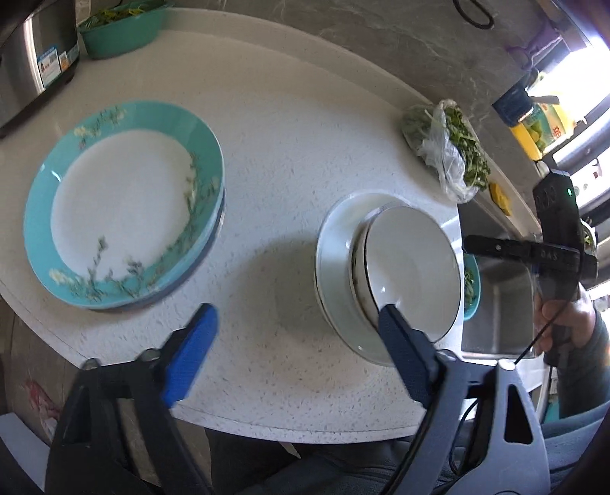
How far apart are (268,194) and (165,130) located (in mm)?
132

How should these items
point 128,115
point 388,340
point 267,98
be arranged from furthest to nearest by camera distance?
point 267,98
point 128,115
point 388,340

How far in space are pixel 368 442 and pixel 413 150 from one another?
44.4 cm

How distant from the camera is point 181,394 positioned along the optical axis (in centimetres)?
6.8

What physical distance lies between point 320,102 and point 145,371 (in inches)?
15.74

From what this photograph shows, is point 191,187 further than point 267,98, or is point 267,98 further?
point 267,98

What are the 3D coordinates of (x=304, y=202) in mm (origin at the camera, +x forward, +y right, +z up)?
(252, 8, 50)

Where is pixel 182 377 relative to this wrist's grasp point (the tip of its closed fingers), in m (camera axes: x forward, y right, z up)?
(-0.059, -0.042, -0.013)

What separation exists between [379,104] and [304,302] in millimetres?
422

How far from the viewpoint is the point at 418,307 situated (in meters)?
0.179

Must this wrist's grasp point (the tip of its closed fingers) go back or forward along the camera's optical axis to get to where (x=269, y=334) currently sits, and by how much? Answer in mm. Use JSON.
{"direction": "forward", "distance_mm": 65}

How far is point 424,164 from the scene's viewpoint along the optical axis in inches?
14.82

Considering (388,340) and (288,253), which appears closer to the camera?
(388,340)

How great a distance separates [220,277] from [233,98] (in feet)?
0.807

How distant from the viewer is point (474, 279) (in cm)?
56.1

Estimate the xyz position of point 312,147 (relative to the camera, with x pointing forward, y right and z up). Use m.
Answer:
(0.286, 0.020, 0.131)

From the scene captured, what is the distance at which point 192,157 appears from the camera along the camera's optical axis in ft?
0.659

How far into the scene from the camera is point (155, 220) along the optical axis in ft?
0.605

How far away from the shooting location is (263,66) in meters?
0.323

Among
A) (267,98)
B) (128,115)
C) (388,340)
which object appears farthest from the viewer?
(267,98)

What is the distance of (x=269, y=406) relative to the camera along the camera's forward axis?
173 mm

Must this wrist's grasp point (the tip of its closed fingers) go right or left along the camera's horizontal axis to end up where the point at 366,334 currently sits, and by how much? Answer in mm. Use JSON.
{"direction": "right", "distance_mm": 46}

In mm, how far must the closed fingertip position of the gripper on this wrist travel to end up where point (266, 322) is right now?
78

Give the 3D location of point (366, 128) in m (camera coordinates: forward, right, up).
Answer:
(0.346, 0.116, 0.201)

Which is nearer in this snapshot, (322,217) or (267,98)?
(322,217)

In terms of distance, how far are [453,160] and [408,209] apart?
0.239 metres

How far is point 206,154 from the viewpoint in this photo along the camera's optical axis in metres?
0.192
